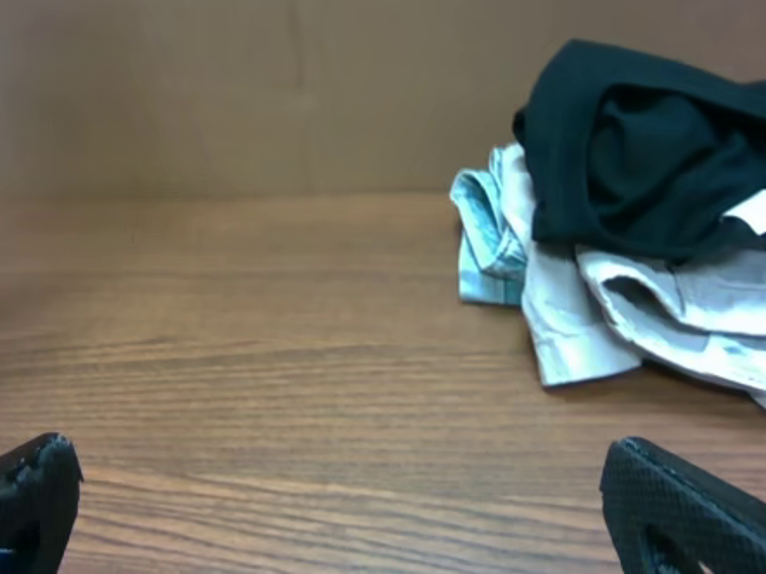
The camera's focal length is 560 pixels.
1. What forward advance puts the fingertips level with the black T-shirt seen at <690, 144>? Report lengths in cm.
Approx. 26.7 cm.
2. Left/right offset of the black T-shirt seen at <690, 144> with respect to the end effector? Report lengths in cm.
Roughly 21.2 cm to the right.
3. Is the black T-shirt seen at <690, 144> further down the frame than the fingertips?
No.
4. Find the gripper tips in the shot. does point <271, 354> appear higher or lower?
In the shot, point <271, 354> appears higher than the gripper tips.
